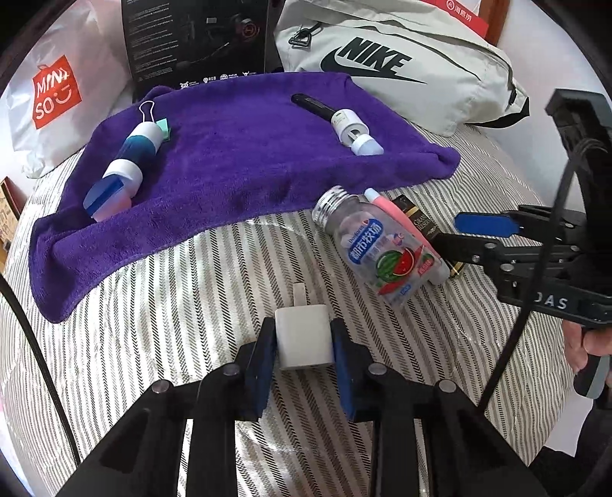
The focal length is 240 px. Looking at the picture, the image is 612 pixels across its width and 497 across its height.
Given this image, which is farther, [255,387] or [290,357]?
[290,357]

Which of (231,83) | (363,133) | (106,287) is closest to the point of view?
(106,287)

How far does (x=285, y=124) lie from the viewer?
0.214 m

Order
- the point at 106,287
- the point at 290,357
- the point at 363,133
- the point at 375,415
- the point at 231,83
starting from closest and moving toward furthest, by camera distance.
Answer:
the point at 375,415 → the point at 290,357 → the point at 106,287 → the point at 363,133 → the point at 231,83

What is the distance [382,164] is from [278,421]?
17.6 cm

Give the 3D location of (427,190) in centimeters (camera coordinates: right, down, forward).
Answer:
(12.0, -7.2, 19.4)

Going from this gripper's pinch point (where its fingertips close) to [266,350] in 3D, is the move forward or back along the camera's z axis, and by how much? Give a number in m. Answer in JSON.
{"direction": "back", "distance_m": 0.042}

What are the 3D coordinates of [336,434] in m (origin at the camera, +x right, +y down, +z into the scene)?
(0.018, 0.090, 0.100)

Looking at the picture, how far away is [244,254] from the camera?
14.6 cm

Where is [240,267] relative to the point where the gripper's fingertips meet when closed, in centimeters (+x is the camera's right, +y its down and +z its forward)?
(-3.9, -3.3, 1.1)

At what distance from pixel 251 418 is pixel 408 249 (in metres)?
0.108

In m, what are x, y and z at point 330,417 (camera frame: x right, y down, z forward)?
(0.014, 0.080, 0.105)

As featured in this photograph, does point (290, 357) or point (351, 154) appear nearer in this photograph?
point (290, 357)

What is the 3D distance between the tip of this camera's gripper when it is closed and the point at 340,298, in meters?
0.028

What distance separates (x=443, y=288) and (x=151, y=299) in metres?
0.199

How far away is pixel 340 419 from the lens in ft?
0.343

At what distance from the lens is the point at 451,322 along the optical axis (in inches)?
5.36

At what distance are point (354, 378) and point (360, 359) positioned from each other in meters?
0.012

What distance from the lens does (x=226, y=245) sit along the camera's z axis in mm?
149

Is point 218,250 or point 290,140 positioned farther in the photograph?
point 290,140

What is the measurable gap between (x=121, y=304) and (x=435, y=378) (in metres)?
0.209

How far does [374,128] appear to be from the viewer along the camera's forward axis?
22.0 cm

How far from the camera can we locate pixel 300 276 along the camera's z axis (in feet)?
0.469

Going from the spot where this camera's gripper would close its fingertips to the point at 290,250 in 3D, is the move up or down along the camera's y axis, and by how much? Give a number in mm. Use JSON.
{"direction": "up", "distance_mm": 45}

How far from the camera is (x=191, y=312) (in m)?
0.126

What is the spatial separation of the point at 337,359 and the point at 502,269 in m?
0.099

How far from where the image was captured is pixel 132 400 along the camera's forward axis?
0.311 ft
